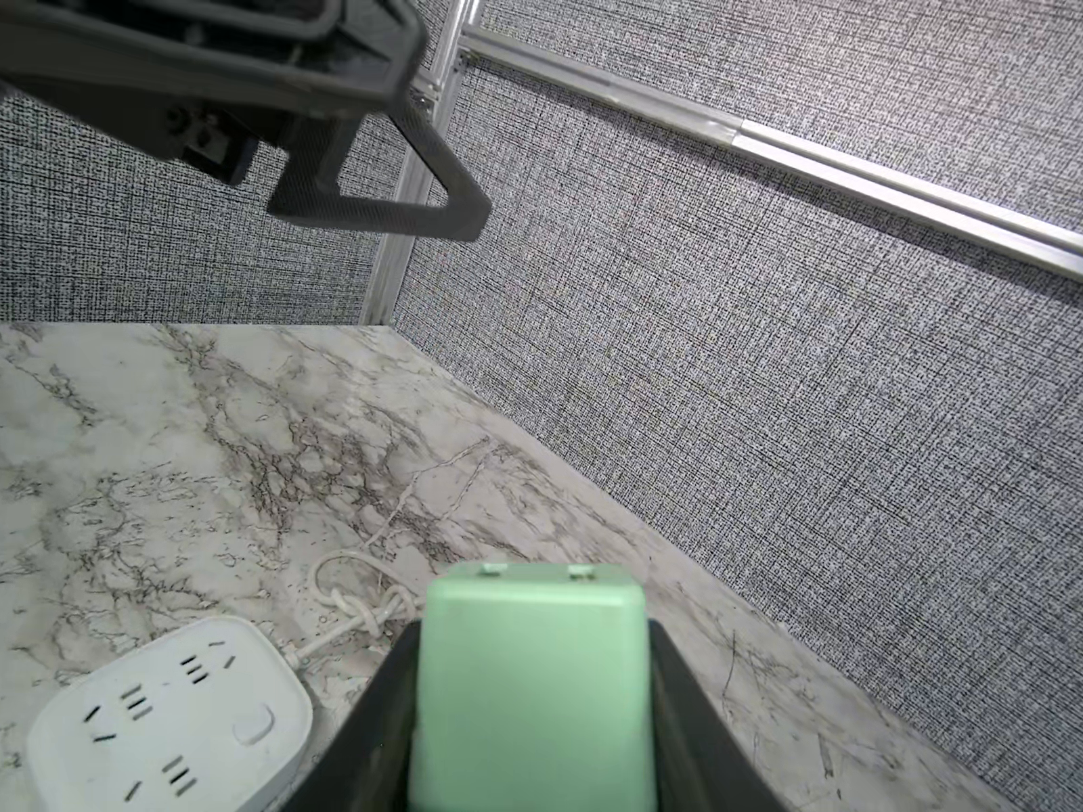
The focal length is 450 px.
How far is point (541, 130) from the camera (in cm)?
71.4
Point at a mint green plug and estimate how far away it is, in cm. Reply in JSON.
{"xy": [531, 737], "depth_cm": 6.9}
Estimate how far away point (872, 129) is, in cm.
49.6
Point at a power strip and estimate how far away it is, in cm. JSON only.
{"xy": [184, 725], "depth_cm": 23.1}
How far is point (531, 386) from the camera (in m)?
0.749
